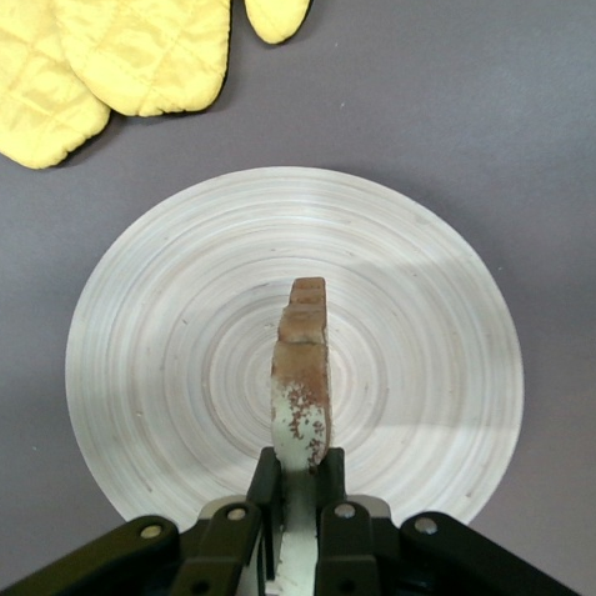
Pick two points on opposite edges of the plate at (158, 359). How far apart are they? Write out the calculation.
True span ≈ 28.9 cm
Opposite edges: (66, 349), (517, 343)
Span in pixels = √((517 - 66)² + (349 - 343)²) = 451 px
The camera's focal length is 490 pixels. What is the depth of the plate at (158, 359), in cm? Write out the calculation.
Depth = focal length · true span / span in pixels = 490 · 28.9 / 451 = 31.4 cm
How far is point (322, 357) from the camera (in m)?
0.149
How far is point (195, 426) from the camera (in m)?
0.347
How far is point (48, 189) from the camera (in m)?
0.332
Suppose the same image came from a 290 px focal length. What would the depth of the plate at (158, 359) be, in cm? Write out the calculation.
Depth = focal length · true span / span in pixels = 290 · 28.9 / 451 = 18.6 cm
